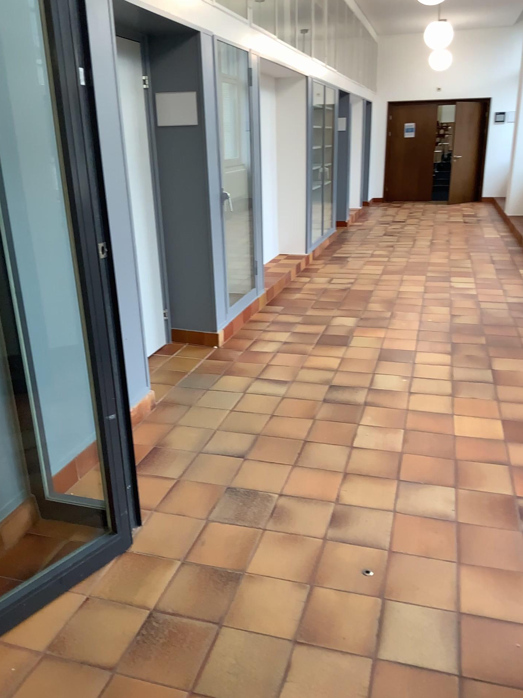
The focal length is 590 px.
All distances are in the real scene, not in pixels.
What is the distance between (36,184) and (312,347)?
2.52 metres

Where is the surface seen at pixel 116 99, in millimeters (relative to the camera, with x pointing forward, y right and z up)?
(2927, -729, 1254)

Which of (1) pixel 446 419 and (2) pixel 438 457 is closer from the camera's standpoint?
(2) pixel 438 457

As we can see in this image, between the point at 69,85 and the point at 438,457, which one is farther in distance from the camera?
the point at 438,457

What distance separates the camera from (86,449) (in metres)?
2.84

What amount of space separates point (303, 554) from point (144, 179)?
292cm

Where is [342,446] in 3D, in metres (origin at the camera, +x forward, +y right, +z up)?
(3.01, 0.41, -0.50)

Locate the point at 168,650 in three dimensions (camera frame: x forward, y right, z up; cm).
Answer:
(183, -29, -94)

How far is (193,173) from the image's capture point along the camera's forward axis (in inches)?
163

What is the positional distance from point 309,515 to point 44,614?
3.51ft

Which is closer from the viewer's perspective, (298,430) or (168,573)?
(168,573)

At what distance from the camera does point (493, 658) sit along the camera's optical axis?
1774 millimetres

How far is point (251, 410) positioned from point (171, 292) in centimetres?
145

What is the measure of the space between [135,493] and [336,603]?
102 cm

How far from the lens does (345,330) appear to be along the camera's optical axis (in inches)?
185

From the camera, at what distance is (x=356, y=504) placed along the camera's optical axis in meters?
2.53

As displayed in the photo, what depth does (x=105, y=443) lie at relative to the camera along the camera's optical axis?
2.14 m

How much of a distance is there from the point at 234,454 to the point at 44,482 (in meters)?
0.91

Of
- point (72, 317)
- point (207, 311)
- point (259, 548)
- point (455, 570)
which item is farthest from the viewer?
point (207, 311)

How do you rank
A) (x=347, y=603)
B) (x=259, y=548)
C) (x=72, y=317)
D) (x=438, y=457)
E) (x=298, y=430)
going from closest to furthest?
(x=347, y=603), (x=259, y=548), (x=72, y=317), (x=438, y=457), (x=298, y=430)

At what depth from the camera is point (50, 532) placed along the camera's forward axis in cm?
242

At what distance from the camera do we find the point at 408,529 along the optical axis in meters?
2.36

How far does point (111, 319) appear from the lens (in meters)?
2.12
